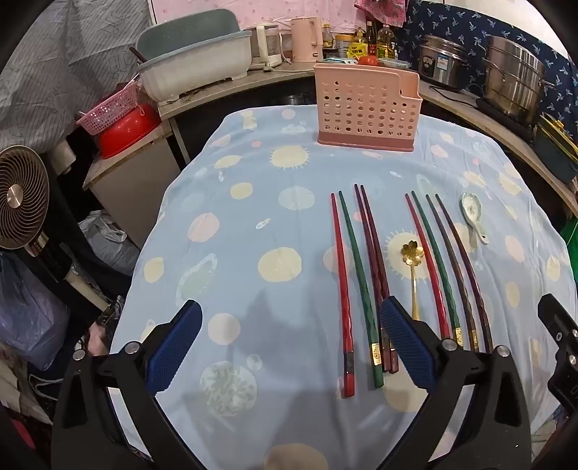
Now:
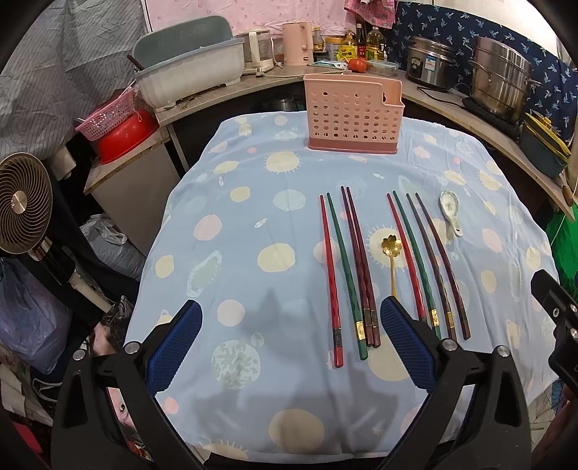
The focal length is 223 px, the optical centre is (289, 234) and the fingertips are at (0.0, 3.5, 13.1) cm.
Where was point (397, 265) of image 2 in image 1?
[418, 276]
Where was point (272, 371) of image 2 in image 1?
[271, 398]
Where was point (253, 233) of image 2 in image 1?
[254, 234]
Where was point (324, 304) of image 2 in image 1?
[334, 322]
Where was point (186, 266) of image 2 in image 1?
[177, 270]
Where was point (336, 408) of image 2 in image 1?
[345, 444]
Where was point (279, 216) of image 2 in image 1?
[284, 217]
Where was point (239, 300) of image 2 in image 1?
[234, 314]
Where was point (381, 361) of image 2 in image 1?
[398, 389]
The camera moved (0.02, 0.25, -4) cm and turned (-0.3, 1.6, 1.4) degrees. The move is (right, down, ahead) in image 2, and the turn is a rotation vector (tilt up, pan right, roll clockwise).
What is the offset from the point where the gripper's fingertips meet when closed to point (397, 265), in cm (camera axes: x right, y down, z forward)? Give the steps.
In image 1: (418, 276)
Lens distortion: too large to triangulate
Estimated depth ≈ 25.0 cm
Right of the camera ≈ 13.3 cm
Down from the camera ≈ 3.8 cm
Offset = (right, down, depth) - fingertips = (13.3, 3.8, 25.0) - (0.0, 3.5, 13.1) = (13.3, 0.3, 11.9) cm
Would the fingertips close on that exact spot? no
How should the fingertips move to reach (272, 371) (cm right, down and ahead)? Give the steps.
In image 1: (271, 398)
Lens distortion: too large to triangulate
Estimated depth ≈ 18.5 cm
Right of the camera ≈ -1.6 cm
Down from the camera ≈ 13.2 cm
Offset = (right, down, depth) - fingertips = (-1.6, 13.2, 18.5) - (0.0, 3.5, 13.1) = (-1.6, 9.7, 5.4) cm
Would the fingertips close on that exact spot? no
